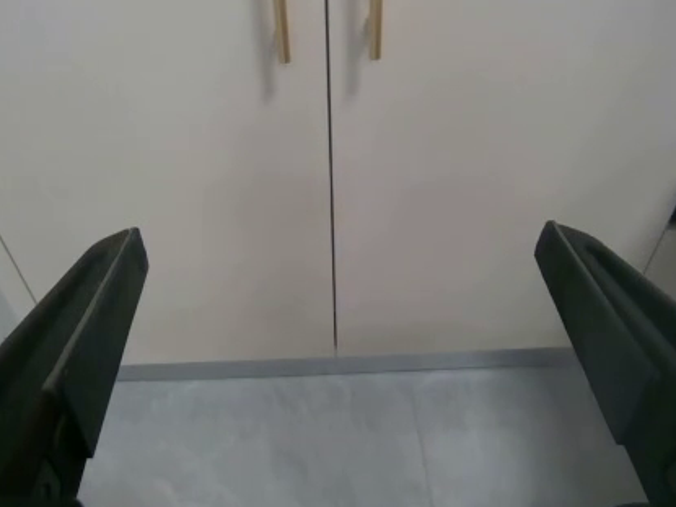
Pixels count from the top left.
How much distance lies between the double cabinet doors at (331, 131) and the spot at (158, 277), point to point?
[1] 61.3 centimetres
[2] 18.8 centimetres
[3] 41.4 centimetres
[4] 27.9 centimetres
4
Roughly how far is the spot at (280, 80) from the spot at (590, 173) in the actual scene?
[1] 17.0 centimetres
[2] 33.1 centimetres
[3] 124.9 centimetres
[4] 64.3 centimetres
2
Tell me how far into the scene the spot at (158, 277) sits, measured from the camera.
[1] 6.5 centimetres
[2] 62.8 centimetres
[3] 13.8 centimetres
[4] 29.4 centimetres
2
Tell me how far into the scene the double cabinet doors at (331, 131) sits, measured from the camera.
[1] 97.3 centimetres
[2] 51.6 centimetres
2
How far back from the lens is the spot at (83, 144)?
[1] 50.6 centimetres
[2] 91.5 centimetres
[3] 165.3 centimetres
1
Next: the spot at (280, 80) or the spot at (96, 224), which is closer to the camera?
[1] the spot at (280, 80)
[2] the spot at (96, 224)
1
